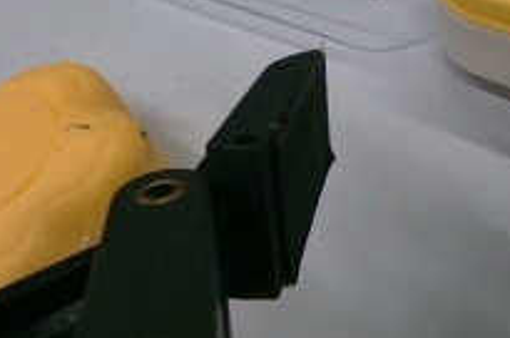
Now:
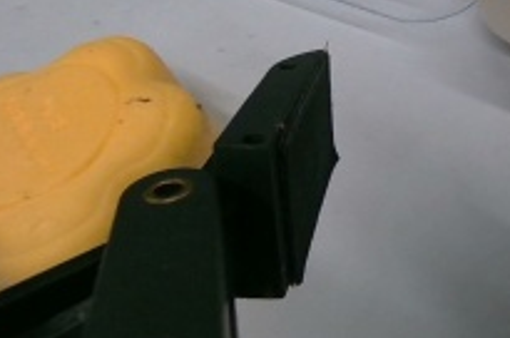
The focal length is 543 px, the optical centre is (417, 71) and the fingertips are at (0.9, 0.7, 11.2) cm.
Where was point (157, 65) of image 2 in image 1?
[105, 92]
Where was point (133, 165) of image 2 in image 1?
[66, 194]
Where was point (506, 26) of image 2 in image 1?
[466, 54]
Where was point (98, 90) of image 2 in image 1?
[37, 116]
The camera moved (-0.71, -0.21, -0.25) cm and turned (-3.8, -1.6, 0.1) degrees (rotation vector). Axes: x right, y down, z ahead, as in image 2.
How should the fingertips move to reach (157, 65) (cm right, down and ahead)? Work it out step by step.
In image 1: (105, 92)
Lens distortion: small
Corrected for the turn = (105, 92) rotated by (3.8, 1.6, -0.1) degrees = (125, 56)
Shift in x = 125 - 157 = -32 px
Pixels from centre = 125 - 417 = -292 px
Depth = (focal length * move right - pixels from centre * move ahead) / shift = (543 * (-0.71) - (-292) * (-0.25)) / (-32) = (-385.53 - 73) / (-32) = -458.53 / (-32) = 14.3 cm
Right of the camera = (x - centre x) * depth / focal length = (157 - 417) * 14.3 / 543 = -6.8 cm
Down from the camera = (y - centre y) * depth / focal length = (65 - 71) * 14.3 / 543 = -0.2 cm
From the fingertips = (right, down, depth) - fingertips = (-6.8, -0.2, 14.3) - (0.9, 0.7, 11.2) = (-7.7, -0.9, 3.1) cm
Would closing now pinch that exact spot? no
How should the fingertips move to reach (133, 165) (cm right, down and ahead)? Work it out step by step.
In image 1: (66, 194)
Lens distortion: small
Corrected for the turn = (66, 194) rotated by (3.8, 1.6, -0.1) degrees = (92, 155)
Shift in x = 92 - 133 = -41 px
Pixels from centre = 92 - 417 = -325 px
Depth = (focal length * move right - pixels from centre * move ahead) / shift = (543 * (-0.71) - (-325) * (-0.25)) / (-41) = (-385.53 - 81.25) / (-41) = -466.78 / (-41) = 11.4 cm
Right of the camera = (x - centre x) * depth / focal length = (133 - 417) * 11.4 / 543 = -6.0 cm
Down from the camera = (y - centre y) * depth / focal length = (165 - 71) * 11.4 / 543 = 2.0 cm
From the fingertips = (right, down, depth) - fingertips = (-6.0, 2.0, 11.4) - (0.9, 0.7, 11.2) = (-6.9, 1.3, 0.2) cm
Would closing now pinch that exact spot? no
